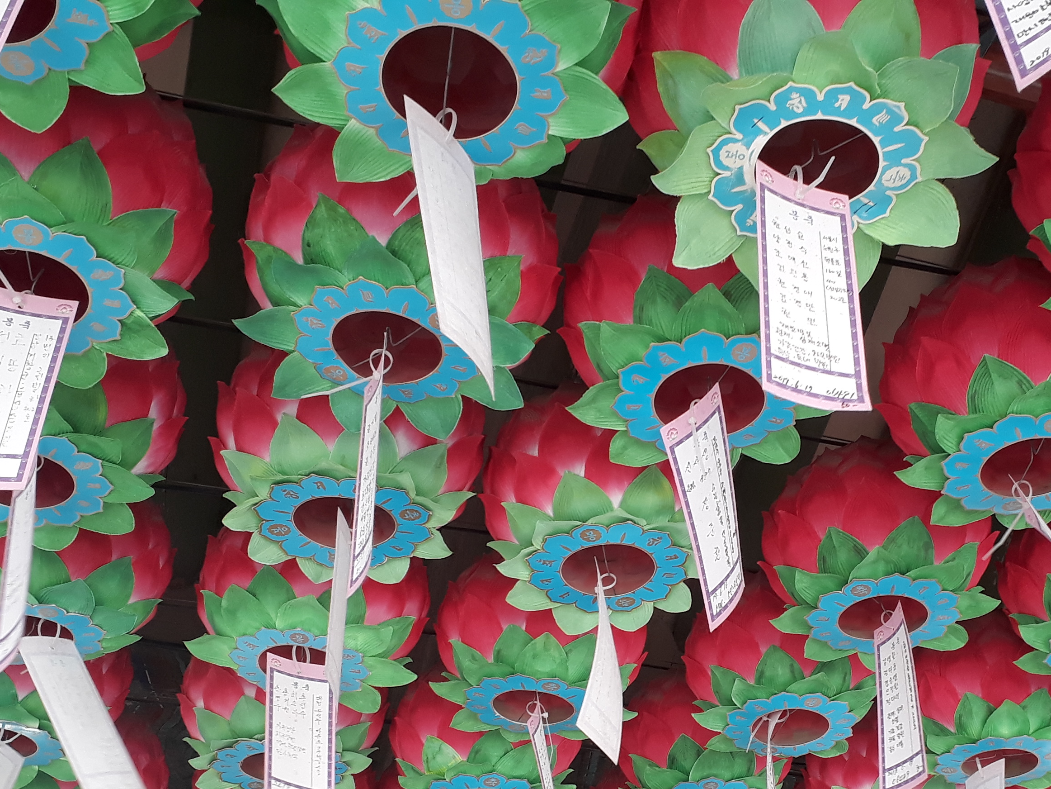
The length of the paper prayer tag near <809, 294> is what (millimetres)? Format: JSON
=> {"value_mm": 197}
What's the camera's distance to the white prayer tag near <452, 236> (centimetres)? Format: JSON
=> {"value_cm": 120.8}
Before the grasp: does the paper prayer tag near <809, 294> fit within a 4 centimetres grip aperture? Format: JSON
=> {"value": false}
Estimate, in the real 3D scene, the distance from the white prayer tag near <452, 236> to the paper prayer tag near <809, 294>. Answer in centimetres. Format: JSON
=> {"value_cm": 29.9}
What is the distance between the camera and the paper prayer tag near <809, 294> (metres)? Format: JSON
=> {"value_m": 1.280}
